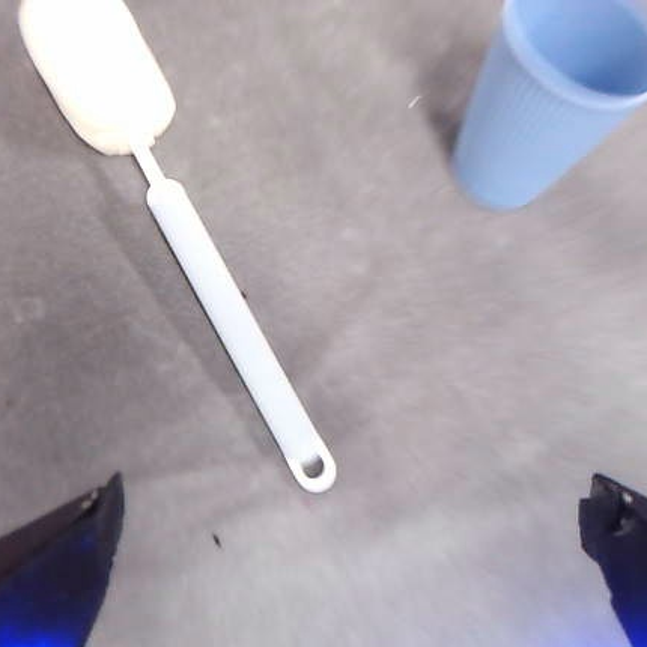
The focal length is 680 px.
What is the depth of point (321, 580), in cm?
30.7
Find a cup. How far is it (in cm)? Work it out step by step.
Pixel: (560, 98)
Edge pixels: (498, 33), (596, 144)
Apparent size = √((596 - 498)² + (144 - 33)²) = 148 px
Actual size ≈ 7.0 cm
Depth = focal length × actual size / apparent size = 680 × 7.0 / 148 = 32.2 cm
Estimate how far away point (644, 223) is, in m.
0.420
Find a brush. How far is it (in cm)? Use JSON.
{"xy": [227, 294], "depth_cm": 32.2}
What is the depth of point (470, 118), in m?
0.362
